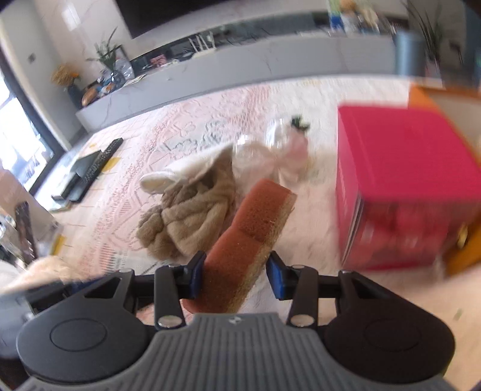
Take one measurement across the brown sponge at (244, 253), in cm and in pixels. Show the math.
True size ≈ 2.9 cm
Edges: (218, 239), (263, 264)
Apparent size = √((263 − 218)² + (264 − 239)²) = 51 px
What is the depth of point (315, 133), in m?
0.339
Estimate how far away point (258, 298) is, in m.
0.205
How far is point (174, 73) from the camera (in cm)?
157.4
